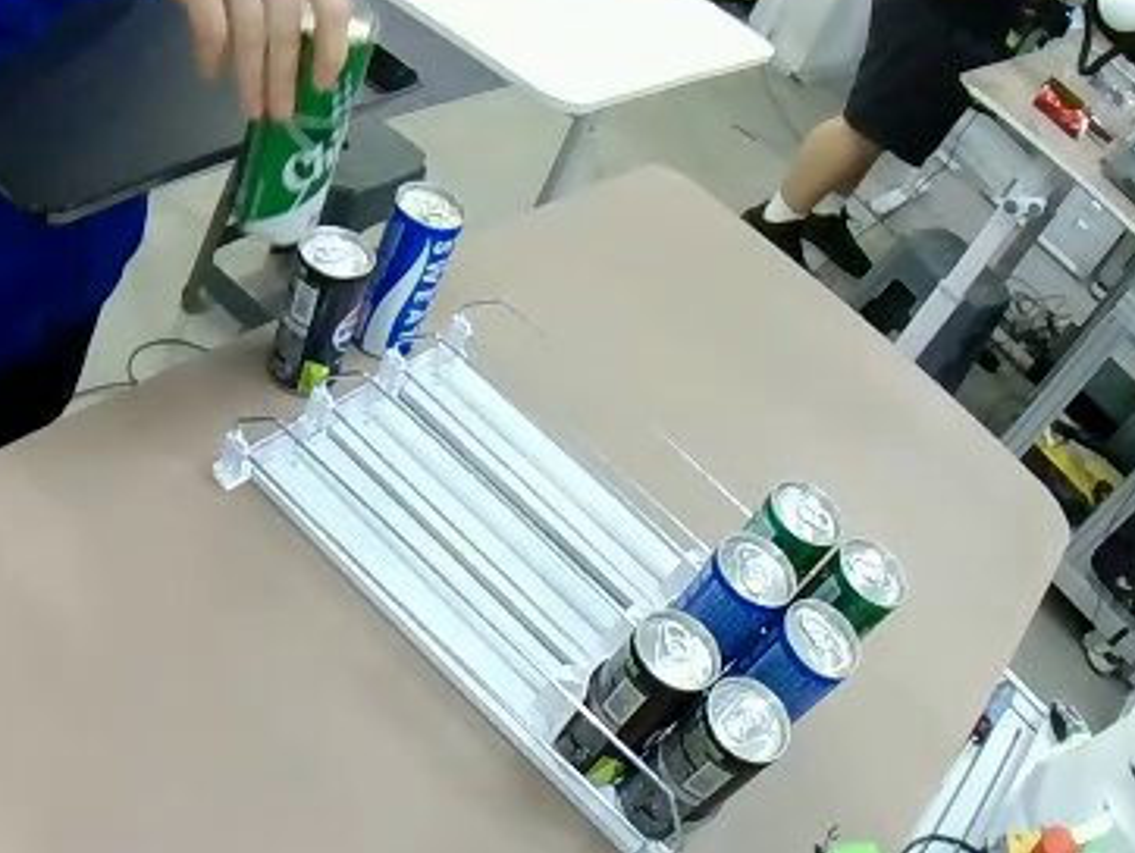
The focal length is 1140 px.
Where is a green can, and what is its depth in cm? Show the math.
Position in the image: (801, 515)
Endpoints: (768, 494), (828, 554)
Size in the image = sqrt((828 - 768)^2 + (554 - 494)^2) = 85 px
Actual size: about 5.2 cm
Depth = focal length * actual size / size in the image = 1140 * 5.2 / 85 = 69.7 cm
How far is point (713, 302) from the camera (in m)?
1.036
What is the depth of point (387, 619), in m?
0.711
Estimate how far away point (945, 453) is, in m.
1.025
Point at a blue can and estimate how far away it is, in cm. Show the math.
Position in the image: (744, 584)
Endpoints: (705, 567), (775, 620)
Size in the image = sqrt((775 - 705)^2 + (620 - 567)^2) = 88 px
Actual size: about 5.0 cm
Depth = focal length * actual size / size in the image = 1140 * 5.0 / 88 = 64.8 cm
